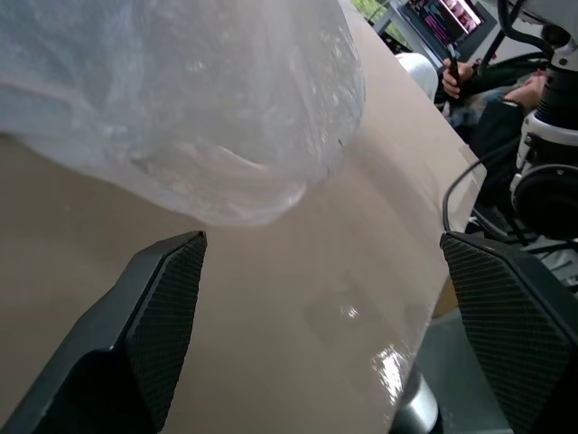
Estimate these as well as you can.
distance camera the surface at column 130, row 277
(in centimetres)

roughly 7.1 centimetres

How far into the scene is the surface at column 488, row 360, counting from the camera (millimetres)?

roughly 79 millimetres

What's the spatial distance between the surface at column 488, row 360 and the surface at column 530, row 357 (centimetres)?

roughly 1.6 centimetres

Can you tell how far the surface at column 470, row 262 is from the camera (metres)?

roughly 0.089 metres

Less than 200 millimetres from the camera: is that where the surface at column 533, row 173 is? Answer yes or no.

no

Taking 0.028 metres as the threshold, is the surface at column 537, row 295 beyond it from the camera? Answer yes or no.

yes

